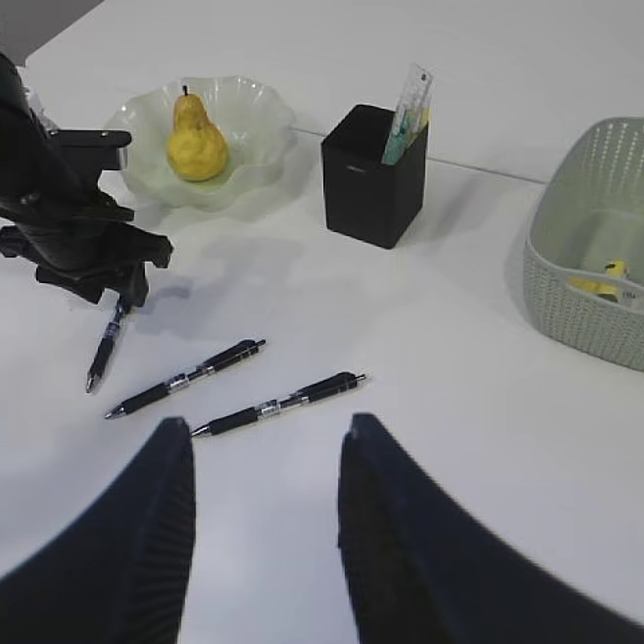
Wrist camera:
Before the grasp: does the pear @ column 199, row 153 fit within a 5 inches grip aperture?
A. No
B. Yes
B
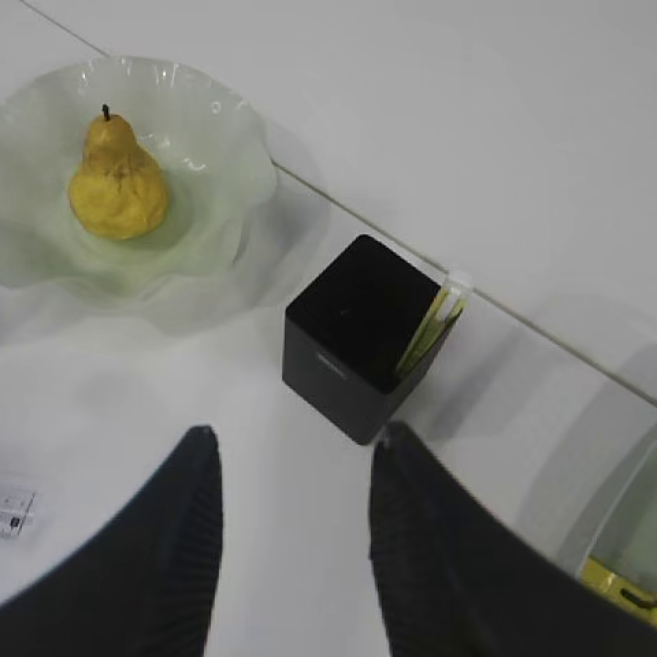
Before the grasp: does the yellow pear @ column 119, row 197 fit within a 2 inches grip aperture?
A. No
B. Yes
A
